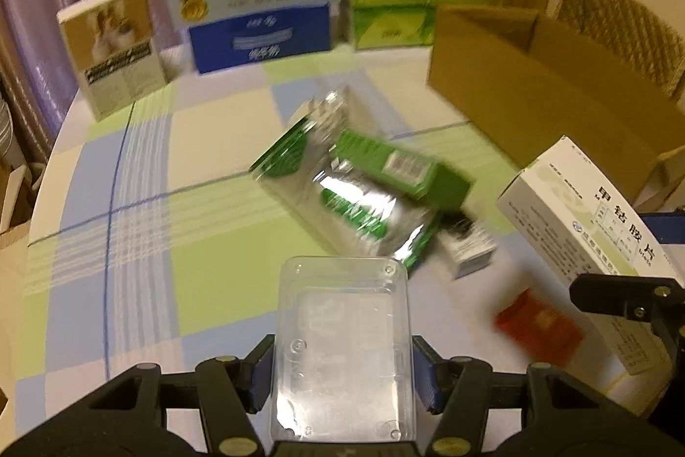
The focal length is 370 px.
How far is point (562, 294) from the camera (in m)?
0.294
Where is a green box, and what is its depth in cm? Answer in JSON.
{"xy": [428, 179], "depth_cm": 24.9}
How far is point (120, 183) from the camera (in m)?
0.343
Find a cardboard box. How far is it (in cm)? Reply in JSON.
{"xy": [528, 80], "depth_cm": 31.5}
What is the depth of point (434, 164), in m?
0.247
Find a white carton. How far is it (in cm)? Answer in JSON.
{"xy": [561, 203], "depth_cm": 16.7}
